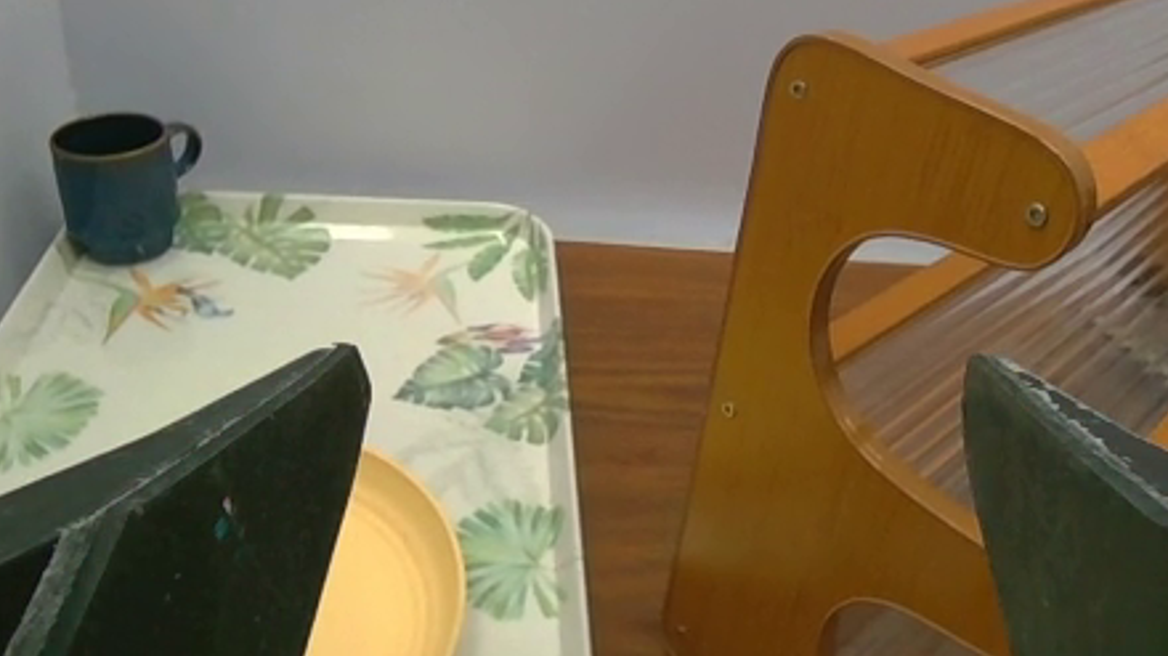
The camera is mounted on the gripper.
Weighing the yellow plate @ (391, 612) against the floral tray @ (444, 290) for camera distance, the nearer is the yellow plate.
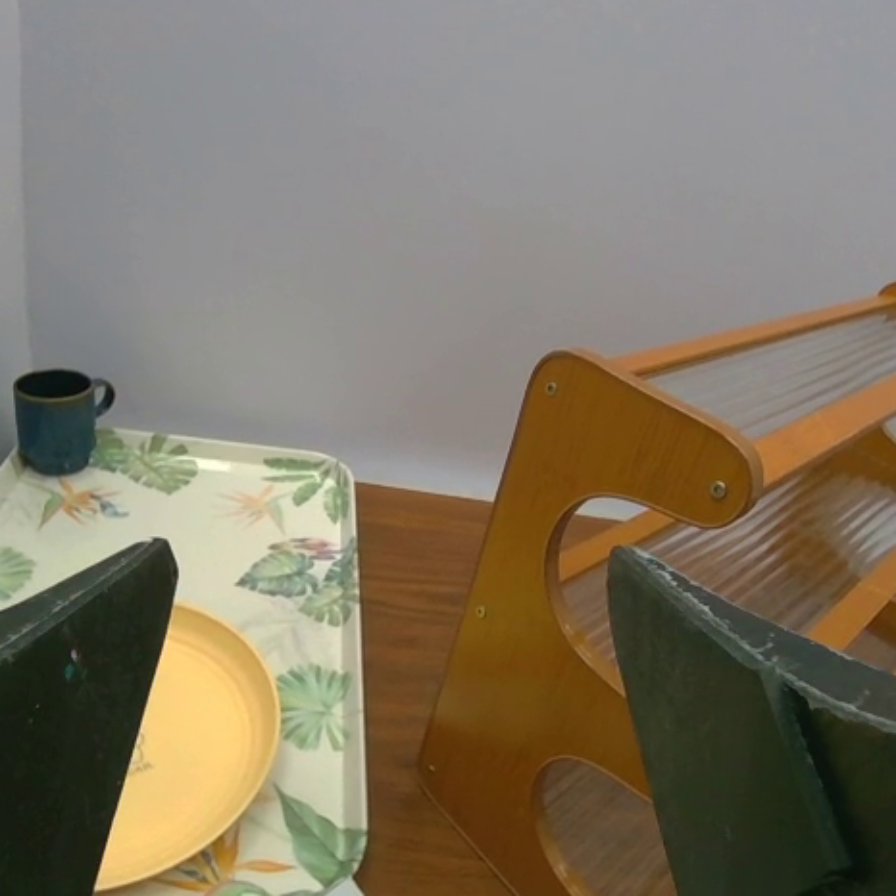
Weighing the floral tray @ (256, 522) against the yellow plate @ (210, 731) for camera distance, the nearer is the yellow plate.
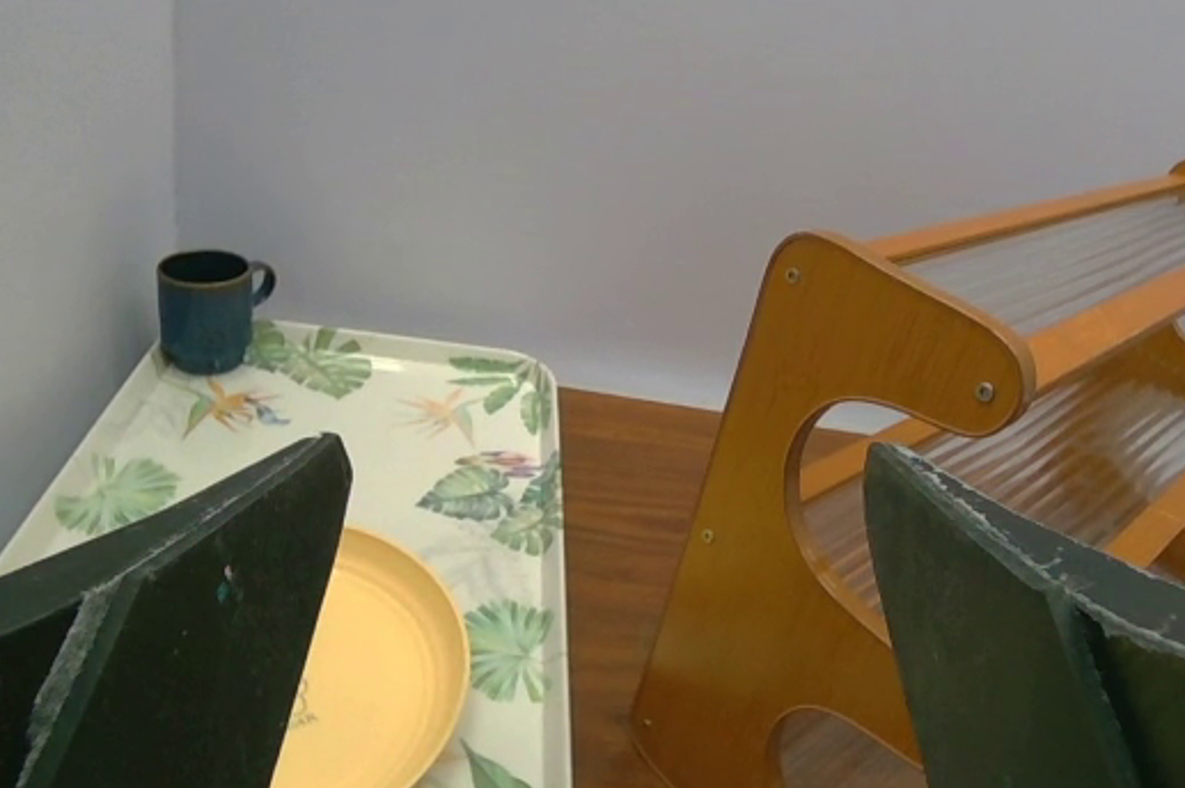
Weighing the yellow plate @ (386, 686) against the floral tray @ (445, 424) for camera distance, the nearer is the yellow plate.
